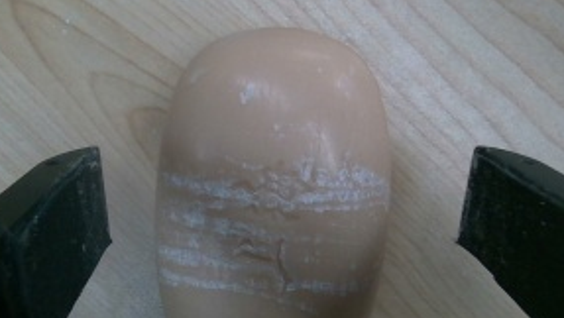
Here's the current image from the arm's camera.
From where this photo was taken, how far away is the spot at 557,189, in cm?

7.7 cm

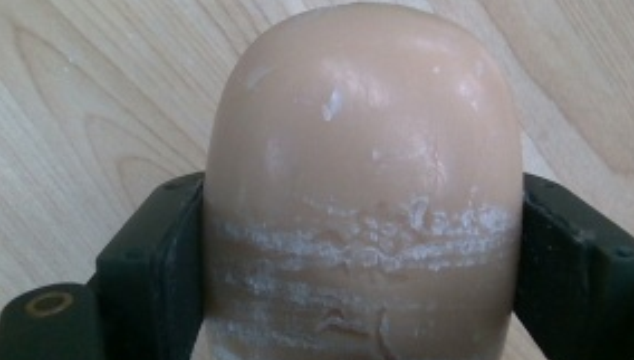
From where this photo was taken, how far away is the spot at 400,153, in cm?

6.8 cm

